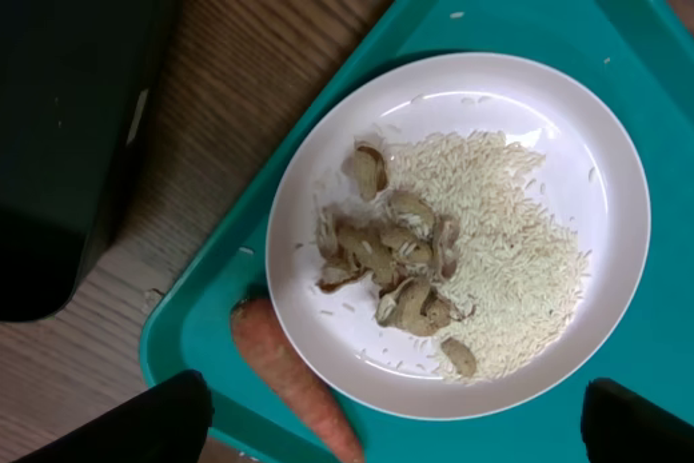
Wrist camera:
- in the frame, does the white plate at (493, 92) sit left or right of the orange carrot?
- Right
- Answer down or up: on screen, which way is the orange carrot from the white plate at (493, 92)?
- Down
